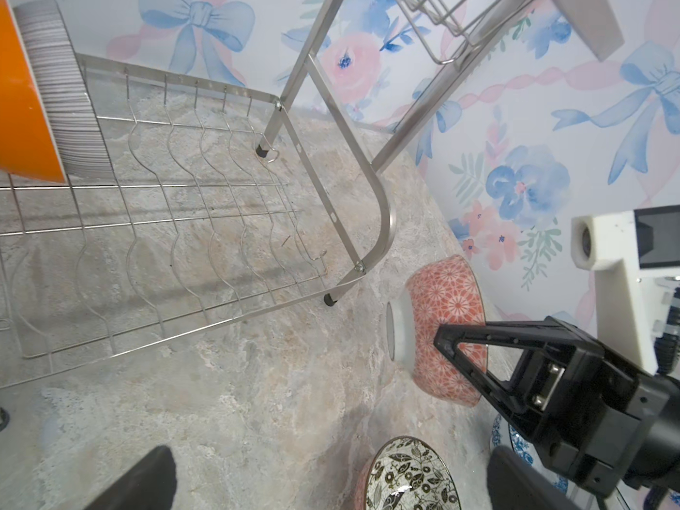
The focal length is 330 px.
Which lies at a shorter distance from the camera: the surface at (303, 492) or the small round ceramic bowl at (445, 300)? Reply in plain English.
Of the surface at (303, 492) and the small round ceramic bowl at (445, 300), the shallower in depth is the small round ceramic bowl at (445, 300).
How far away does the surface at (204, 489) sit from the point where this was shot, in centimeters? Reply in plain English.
The surface at (204, 489) lies at roughly 25.0 centimeters from the camera.
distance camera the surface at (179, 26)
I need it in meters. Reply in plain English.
Looking through the camera, the surface at (179, 26) is about 0.437 meters away.
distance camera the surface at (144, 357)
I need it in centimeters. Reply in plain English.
The camera is separated from the surface at (144, 357) by 27.4 centimeters.
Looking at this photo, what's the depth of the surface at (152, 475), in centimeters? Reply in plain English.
The depth of the surface at (152, 475) is 7.5 centimeters.
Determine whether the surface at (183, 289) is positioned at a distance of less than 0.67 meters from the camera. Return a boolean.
True
